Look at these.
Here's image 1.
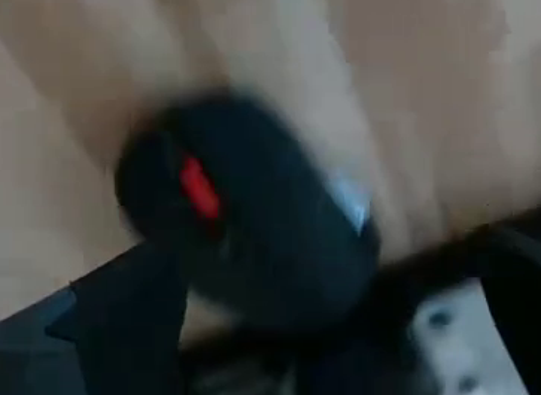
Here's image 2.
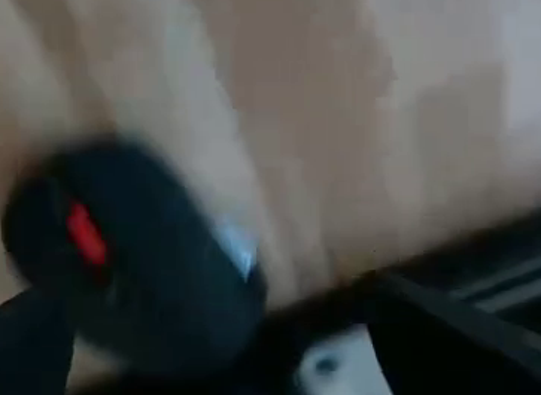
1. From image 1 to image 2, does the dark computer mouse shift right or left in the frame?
Left.
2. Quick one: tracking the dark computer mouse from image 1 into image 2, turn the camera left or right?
Left.
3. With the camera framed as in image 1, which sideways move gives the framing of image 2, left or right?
Right.
